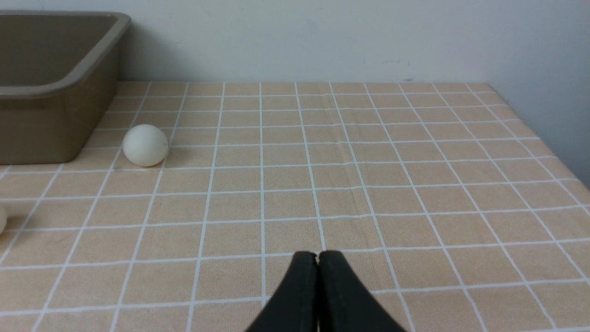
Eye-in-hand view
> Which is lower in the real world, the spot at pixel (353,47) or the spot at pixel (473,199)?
The spot at pixel (473,199) is lower.
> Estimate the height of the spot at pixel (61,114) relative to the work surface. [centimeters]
It's 6.2 centimeters up.
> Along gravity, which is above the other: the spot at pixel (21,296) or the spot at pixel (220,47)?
The spot at pixel (220,47) is higher.
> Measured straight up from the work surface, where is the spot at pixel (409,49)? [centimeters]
It's 4.6 centimeters up.
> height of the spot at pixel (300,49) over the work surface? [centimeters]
It's 4.4 centimeters up.
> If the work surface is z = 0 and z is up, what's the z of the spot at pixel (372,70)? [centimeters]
Its height is 1.7 centimeters.
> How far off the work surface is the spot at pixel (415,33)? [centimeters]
Its height is 6.7 centimeters.
